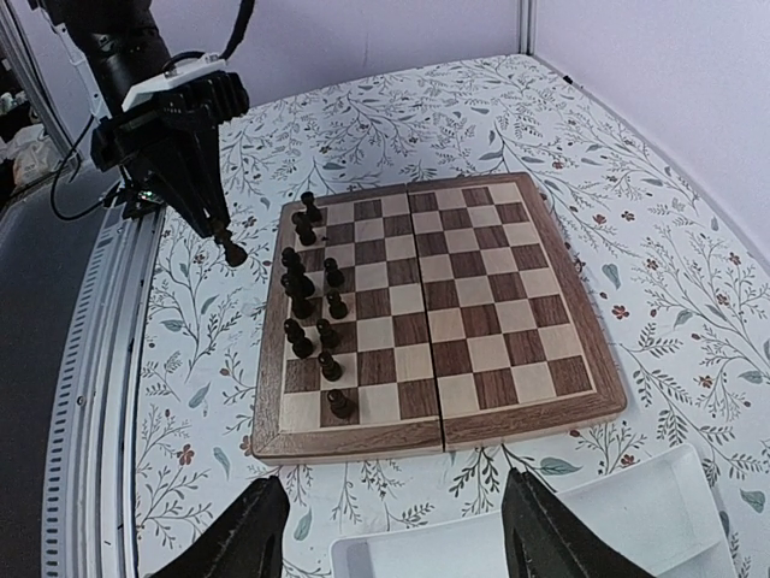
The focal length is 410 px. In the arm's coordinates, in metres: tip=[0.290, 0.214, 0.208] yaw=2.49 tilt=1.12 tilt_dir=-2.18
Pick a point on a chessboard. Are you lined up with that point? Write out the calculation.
Chessboard: pixel (472, 346)
Where the gripper would land if lowered straight down: (420, 540)
Error right in the image ≈ 0.049 m
Error up in the image ≈ 0.142 m
Image right, in the arm's axes = (cos(yaw), sin(yaw)) = (cos(2.49), sin(2.49)) = (-0.795, 0.606)
Image up, in the arm's axes = (-sin(yaw), cos(yaw)) = (-0.606, -0.795)
Move = error right * image right + error up * image up = 0.049 * (-0.795, 0.606) + 0.142 * (-0.606, -0.795) = (-0.125, -0.083) m
Target = tip + move = (0.290, 0.214) + (-0.125, -0.083) = (0.165, 0.131) m
Distance to move = sqrt((-0.125)^2 + (-0.083)^2) = 0.150 m
Lined up (within 0.02 m)? 0.150 >= 0.02, so no
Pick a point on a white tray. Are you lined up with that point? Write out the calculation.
White tray: pixel (653, 511)
Where the gripper would land if lowered straight down: (420, 540)
Error right in the image ≈ 0.176 m
Error up in the image ≈ -0.008 m, ignoring height (the point only appears above the landing spot because of the viewpoint)
Image right, in the arm's axes = (cos(yaw), sin(yaw)) = (cos(2.49), sin(2.49)) = (-0.795, 0.606)
Image up, in the arm's axes = (-sin(yaw), cos(yaw)) = (-0.606, -0.795)
Move = error right * image right + error up * image up = 0.176 * (-0.795, 0.606) + (-0.008) * (-0.606, -0.795) = (-0.135, 0.113) m
Target = tip + move = (0.290, 0.214) + (-0.135, 0.113) = (0.155, 0.327) m
Distance to move = sqrt((-0.135)^2 + 0.113^2) = 0.176 m
Lined up (within 0.02 m)? 0.176 >= 0.02, so no
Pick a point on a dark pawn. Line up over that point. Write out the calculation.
Dark pawn: pixel (330, 367)
Where the gripper would land if lowered straight down: (420, 540)
Error right in the image ≈ -0.060 m
Error up in the image ≈ 0.125 m
Image right, in the arm's axes = (cos(yaw), sin(yaw)) = (cos(2.49), sin(2.49)) = (-0.795, 0.606)
Image up, in the arm's axes = (-sin(yaw), cos(yaw)) = (-0.606, -0.795)
Move = error right * image right + error up * image up = -0.060 * (-0.795, 0.606) + 0.125 * (-0.606, -0.795) = (-0.028, -0.136) m
Target = tip + move = (0.290, 0.214) + (-0.028, -0.136) = (0.262, 0.078) m
Distance to move = sqrt((-0.028)^2 + (-0.136)^2) = 0.139 m
Lined up before moving (within 0.02 m)? 0.139 >= 0.02, so no
